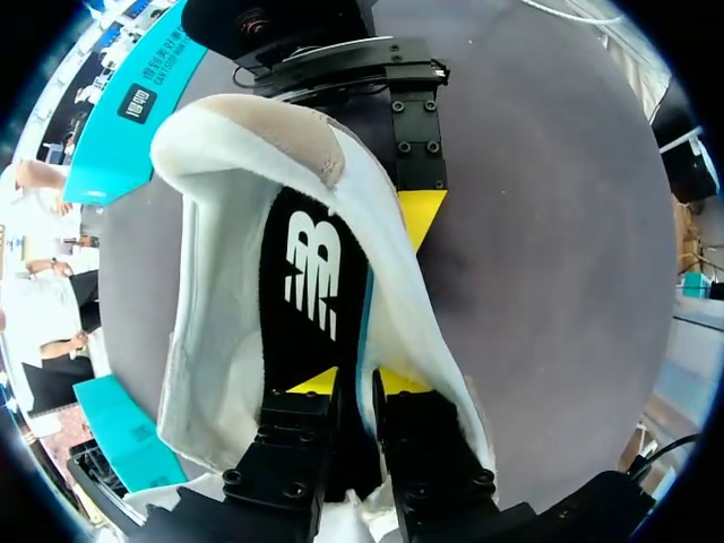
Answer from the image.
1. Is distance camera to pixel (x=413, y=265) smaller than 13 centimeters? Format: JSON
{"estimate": true}
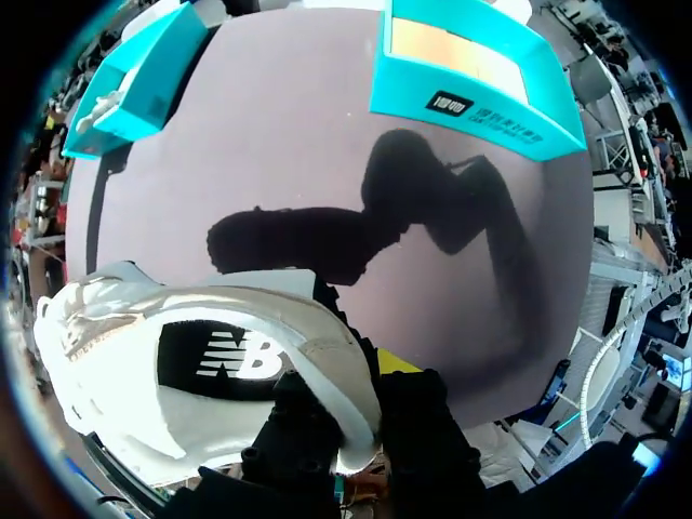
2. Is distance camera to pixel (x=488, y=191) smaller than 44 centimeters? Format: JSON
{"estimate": true}
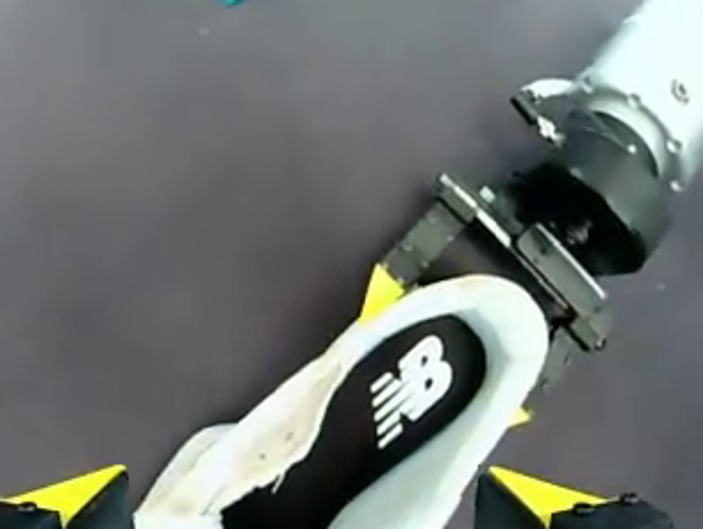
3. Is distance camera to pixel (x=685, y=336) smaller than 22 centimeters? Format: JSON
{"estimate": false}
